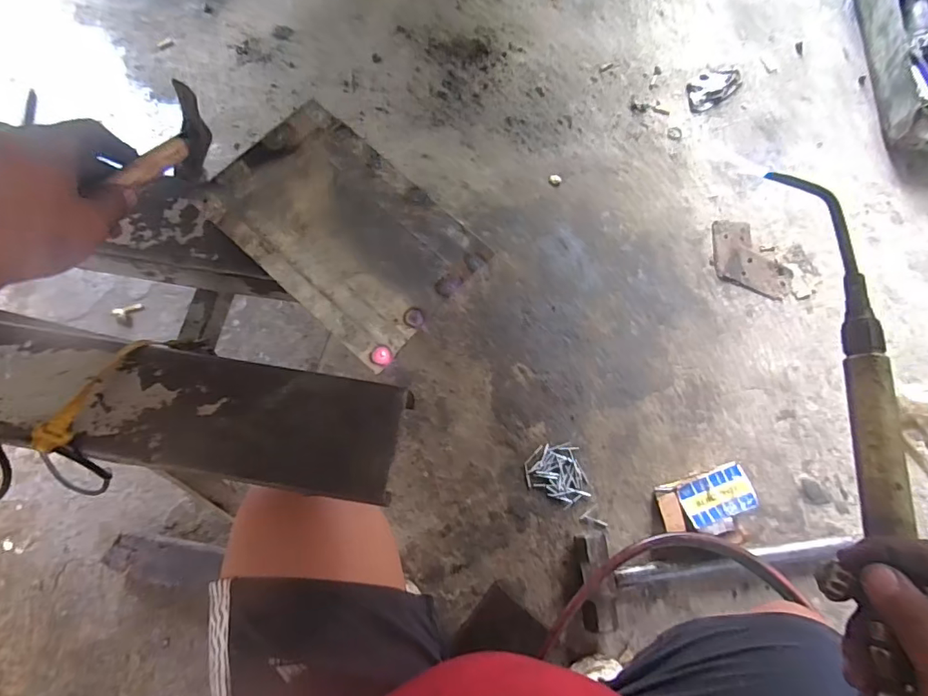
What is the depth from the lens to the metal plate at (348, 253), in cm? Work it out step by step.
Edge pixels: (251, 146), (433, 315)
Real size parallel to the image plane ≈ 23.7 cm
Size in the image = √((433 − 251)² + (315 − 146)²) = 248 px
Focal length ≈ 470 px
Distance from the camera = focal length × real size ÷ size in the image = 470 × 23.7 ÷ 248 = 44.9 cm
